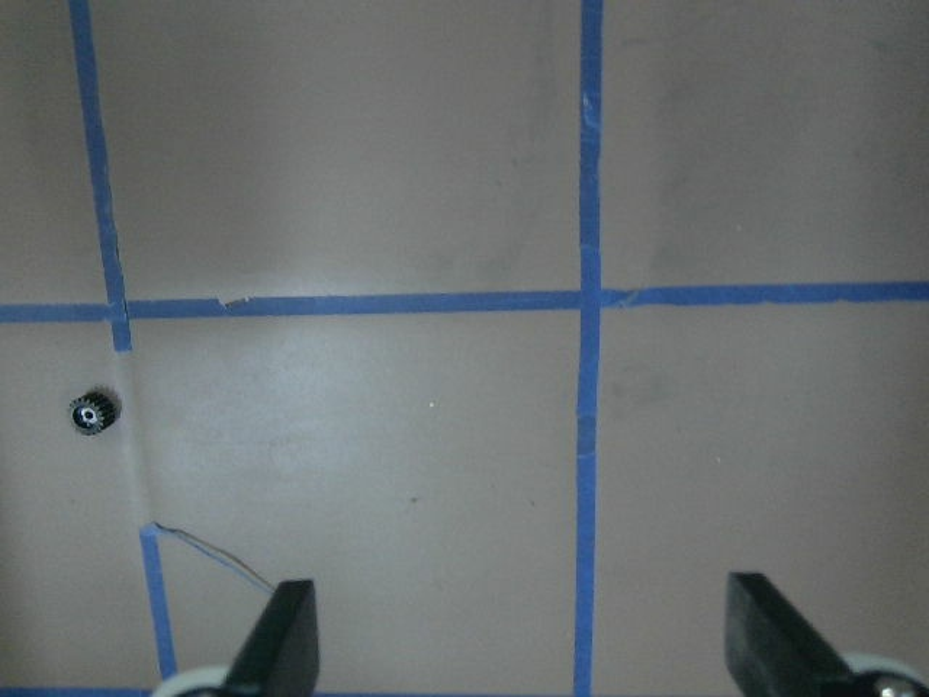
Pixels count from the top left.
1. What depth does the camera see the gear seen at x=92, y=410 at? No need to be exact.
About 36 cm from the camera.
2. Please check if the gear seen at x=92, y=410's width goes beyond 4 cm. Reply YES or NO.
NO
